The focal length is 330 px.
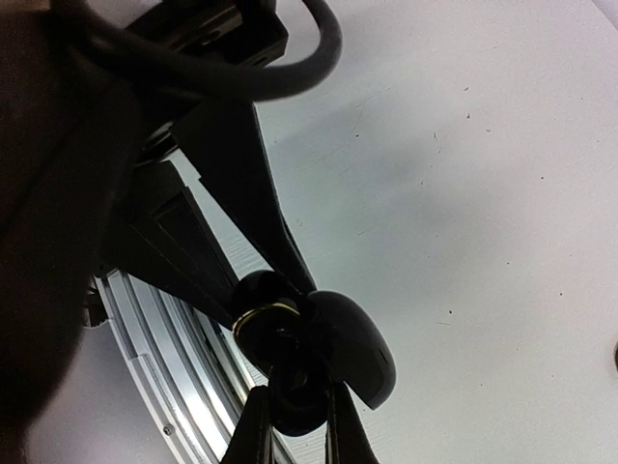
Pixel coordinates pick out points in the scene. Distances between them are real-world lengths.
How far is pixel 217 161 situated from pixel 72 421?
1.490 feet

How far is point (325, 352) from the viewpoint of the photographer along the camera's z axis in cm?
8.7

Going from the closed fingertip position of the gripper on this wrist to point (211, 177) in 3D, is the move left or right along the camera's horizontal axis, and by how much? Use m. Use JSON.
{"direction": "left", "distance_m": 0.022}

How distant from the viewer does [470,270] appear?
0.28 metres

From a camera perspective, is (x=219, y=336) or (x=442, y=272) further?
(x=219, y=336)

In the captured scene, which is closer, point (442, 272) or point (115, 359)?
point (442, 272)

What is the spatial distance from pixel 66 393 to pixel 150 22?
1.505 ft

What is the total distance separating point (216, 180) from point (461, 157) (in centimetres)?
29.1

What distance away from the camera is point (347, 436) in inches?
2.64

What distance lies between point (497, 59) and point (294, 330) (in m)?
0.40

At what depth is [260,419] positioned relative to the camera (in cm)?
7.5

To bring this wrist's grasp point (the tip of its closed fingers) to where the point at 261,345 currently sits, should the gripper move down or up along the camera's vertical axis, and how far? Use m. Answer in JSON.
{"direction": "up", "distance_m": 0.019}

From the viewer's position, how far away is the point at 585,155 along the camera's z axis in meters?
0.28

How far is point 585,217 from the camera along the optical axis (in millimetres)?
270

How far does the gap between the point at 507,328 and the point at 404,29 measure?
348 millimetres

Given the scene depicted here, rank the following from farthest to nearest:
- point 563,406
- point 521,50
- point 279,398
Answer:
1. point 521,50
2. point 563,406
3. point 279,398

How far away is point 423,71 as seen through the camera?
1.054 feet

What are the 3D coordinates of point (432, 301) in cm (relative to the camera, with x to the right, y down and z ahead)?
(11.9, 6.3, 28.6)

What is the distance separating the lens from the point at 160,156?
0.10 m

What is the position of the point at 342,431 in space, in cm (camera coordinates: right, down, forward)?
(1.0, 4.7, 6.9)

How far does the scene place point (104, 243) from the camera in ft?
0.28

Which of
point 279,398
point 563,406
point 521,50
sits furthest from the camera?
point 521,50

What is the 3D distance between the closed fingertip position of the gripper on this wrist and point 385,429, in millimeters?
239

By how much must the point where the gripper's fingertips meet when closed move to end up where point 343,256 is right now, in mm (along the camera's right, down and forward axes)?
(38, -30, 211)

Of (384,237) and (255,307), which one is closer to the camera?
(255,307)

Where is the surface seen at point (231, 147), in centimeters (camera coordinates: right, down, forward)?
(-1.8, -2.1, 7.9)

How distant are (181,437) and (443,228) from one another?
34.2 cm
